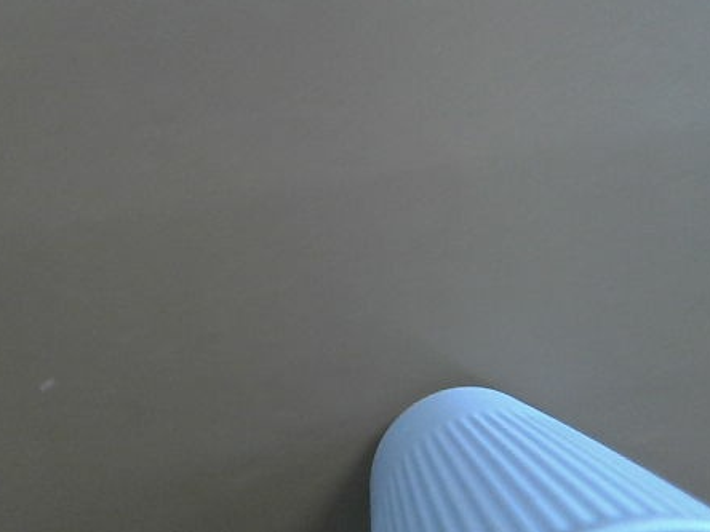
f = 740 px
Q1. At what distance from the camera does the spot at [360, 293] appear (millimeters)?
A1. 212 mm

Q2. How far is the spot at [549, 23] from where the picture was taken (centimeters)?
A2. 20.6 cm

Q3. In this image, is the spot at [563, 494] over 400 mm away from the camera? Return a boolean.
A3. False

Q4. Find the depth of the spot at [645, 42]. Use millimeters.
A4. 209 mm

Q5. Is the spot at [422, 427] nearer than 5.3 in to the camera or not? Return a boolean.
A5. False

